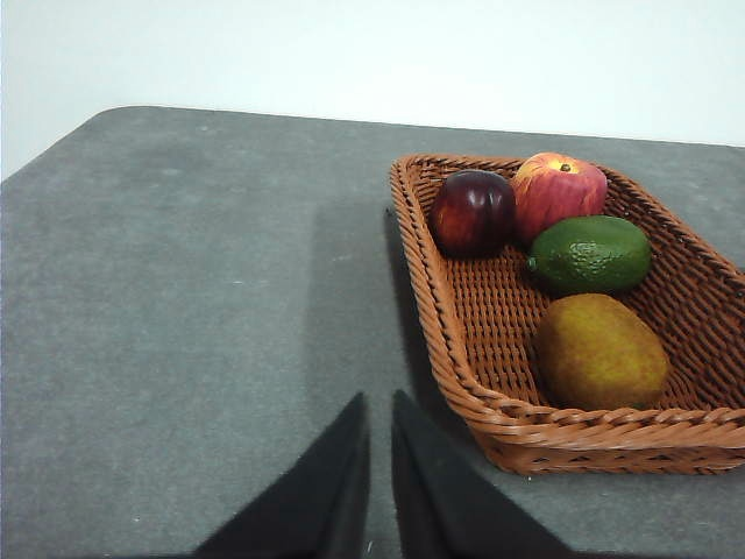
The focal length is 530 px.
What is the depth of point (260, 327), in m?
0.325
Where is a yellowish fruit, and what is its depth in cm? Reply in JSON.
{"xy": [601, 351], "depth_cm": 25.3}
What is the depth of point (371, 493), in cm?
23.5
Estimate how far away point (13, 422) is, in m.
0.250
